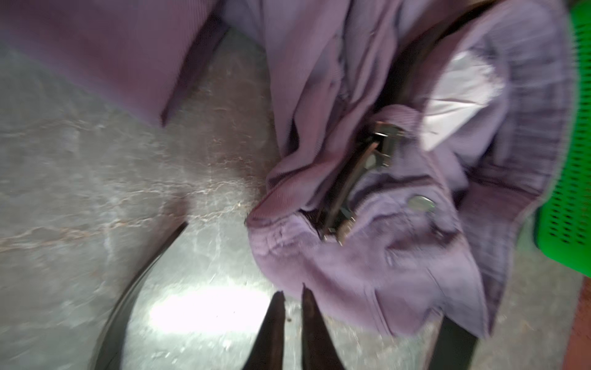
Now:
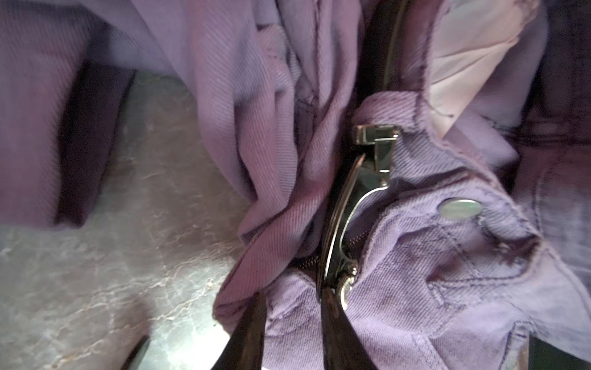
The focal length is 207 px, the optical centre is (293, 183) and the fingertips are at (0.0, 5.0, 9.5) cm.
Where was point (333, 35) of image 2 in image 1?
[374, 60]
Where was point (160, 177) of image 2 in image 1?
[226, 113]
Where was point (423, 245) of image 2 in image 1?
[389, 225]
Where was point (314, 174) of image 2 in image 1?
[334, 148]
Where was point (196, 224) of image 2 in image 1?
[241, 157]
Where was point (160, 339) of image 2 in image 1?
[192, 233]
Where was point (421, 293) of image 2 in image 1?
[379, 257]
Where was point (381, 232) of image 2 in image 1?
[364, 208]
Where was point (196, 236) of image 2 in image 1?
[239, 165]
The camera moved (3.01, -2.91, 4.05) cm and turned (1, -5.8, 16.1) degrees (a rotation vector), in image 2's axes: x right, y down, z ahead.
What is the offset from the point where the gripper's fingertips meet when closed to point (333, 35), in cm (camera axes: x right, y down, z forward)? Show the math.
Same point in image 1: (374, 60)
Lens distortion: small, but non-square pixels can throw off triangulation
Depth ≈ 9.3 cm
Right of the camera ≈ 1.8 cm
Down from the camera ≈ -6.2 cm
From the fingertips = (right, down, depth) − fingertips = (1.8, -6.2, 9.3) − (0.0, 5.0, 9.5) = (1.8, -11.2, -0.2) cm
Between the fingers? no
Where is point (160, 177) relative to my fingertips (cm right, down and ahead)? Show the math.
Same point in image 1: (226, 113)
Lens distortion: small
Without the rotation = (226, 113) rotated by (-1, 5.8, -16.1) degrees = (233, 137)
Disparity in x = 233 − 160 = 73 px
Pixels from centre = 233 − 293 = -60 px
Depth = (focal length × move right − pixels from centre × move ahead) ÷ disparity = (207 × 3.01 − (-60) × 4.05) ÷ 73 = (623.07 − (-243)) ÷ 73 = 866.07 ÷ 73 = 11.9 cm
Right of the camera = (x − centre x) × depth ÷ focal length = (160 − 293) × 11.9 ÷ 207 = -7.6 cm
Down from the camera = (y − centre y) × depth ÷ focal length = (177 − 183) × 11.9 ÷ 207 = -0.3 cm
From the fingertips = (right, down, depth) − fingertips = (-7.6, -0.3, 11.9) − (0.0, 5.0, 9.5) = (-7.6, -5.3, 2.4) cm
Between the fingers? no
